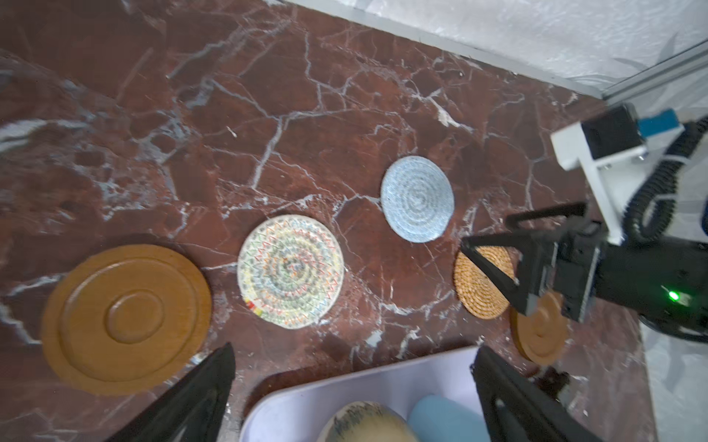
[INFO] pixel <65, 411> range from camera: 18.8 cm
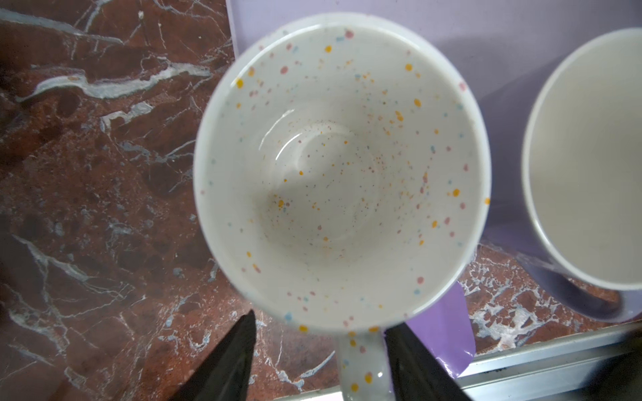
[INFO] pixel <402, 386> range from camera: 7.9 cm
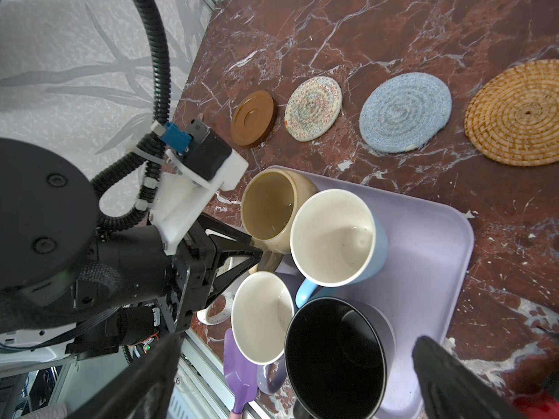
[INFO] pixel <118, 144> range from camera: 66.0 cm
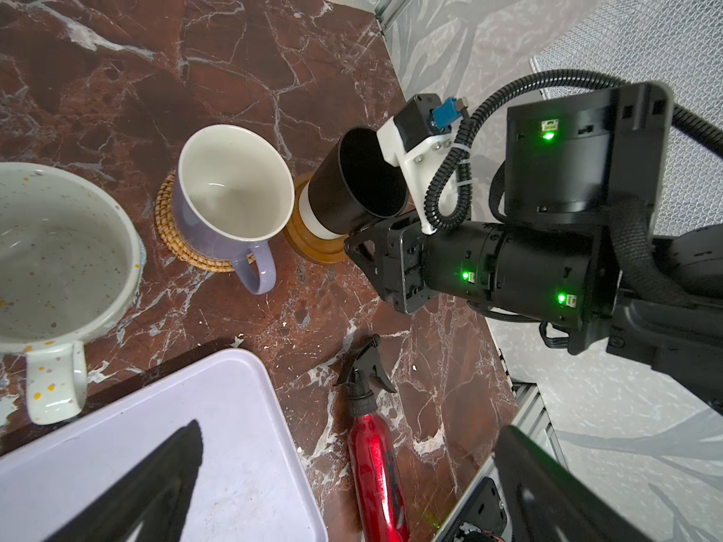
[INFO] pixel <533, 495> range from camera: 7.9 cm
